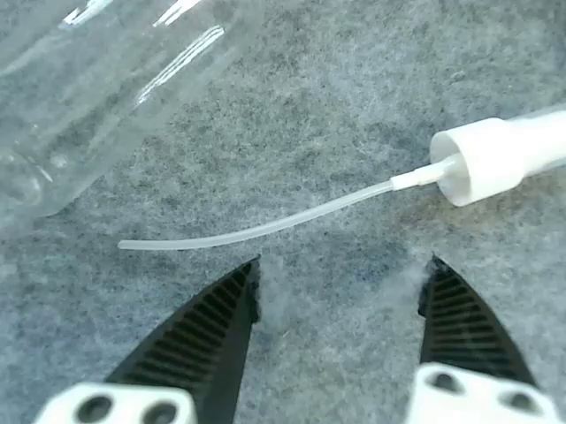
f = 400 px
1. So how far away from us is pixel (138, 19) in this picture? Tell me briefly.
Roughly 13.7 centimeters from the viewpoint.
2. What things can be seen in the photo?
A clear plastic container, a white cap with a thin flexible tube, and two black gripper fingers with white mounts are seen over a mottled grey surface.
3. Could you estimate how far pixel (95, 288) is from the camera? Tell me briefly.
Close to 13.5 centimeters.
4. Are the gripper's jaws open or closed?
Open
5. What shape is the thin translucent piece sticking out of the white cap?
It is a long, thin, slightly curved strand.
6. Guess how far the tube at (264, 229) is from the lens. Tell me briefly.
13.2 centimeters.
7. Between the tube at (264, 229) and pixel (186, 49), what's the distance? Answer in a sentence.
That's roughly 6.7 centimeters.
